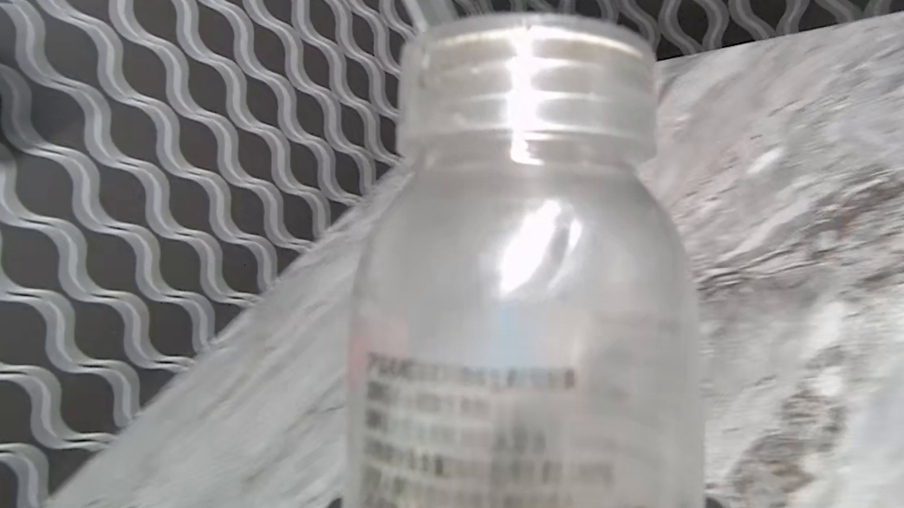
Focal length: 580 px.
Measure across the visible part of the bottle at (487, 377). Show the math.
True size: about 4.5 cm
Endpoints: (349, 377), (697, 377)
Size in the image = 697 - 349 = 348 px
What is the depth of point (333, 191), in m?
0.71
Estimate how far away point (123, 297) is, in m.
0.54
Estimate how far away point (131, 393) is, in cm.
53.3
